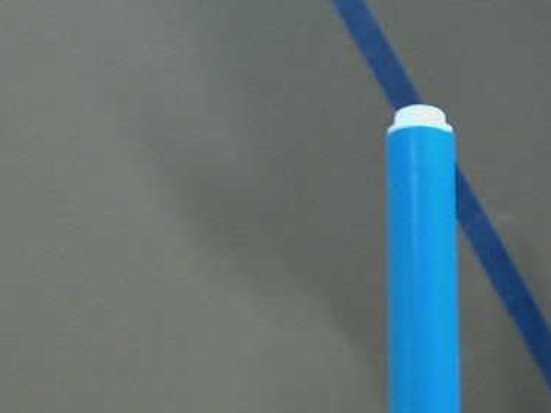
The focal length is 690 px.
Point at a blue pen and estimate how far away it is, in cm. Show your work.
Location: (420, 140)
Endpoints: (391, 336), (458, 335)
Size in pixels = √((458 − 391)² + (336 − 335)²) = 67 px
Real size ≈ 1.4 cm
Distance = focal length × real size ÷ size in pixels = 690 × 1.4 ÷ 67 = 14.4 cm
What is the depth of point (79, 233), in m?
0.263
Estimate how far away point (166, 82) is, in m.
0.261
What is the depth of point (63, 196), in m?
0.264
